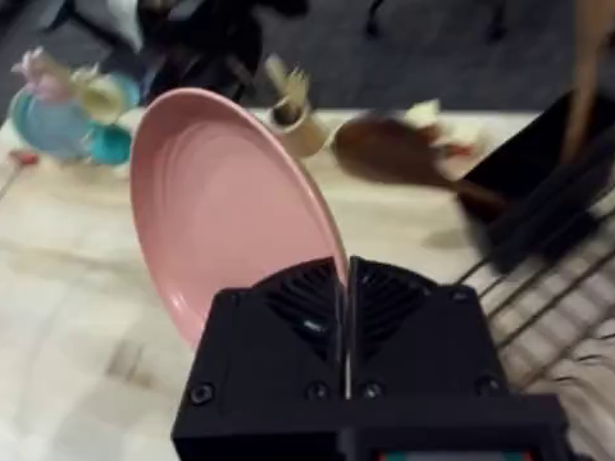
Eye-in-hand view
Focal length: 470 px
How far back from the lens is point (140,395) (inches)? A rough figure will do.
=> Looks like 22 inches.
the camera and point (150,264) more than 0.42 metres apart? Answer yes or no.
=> no
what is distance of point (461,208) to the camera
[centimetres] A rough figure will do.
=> 39 centimetres.
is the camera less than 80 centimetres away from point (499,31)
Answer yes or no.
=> no
